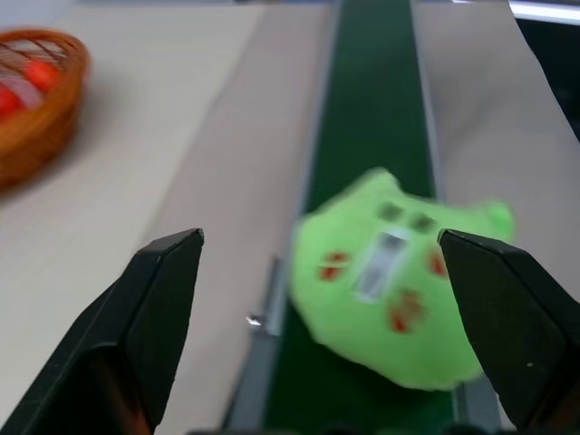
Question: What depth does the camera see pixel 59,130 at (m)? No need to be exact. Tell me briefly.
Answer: Somewhere near 0.34 meters.

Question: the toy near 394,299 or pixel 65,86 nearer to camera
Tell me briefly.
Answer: The toy near 394,299 is closer to the camera.

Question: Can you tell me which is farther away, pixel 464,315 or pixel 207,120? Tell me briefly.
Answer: Pixel 207,120 is further.

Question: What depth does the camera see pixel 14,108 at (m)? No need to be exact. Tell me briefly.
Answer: The depth is 0.36 meters.

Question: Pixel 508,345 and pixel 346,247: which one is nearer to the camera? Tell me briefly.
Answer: Looks like pixel 508,345.

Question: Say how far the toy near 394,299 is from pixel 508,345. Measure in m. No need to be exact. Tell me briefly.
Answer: Roughly 0.06 meters in a straight line.

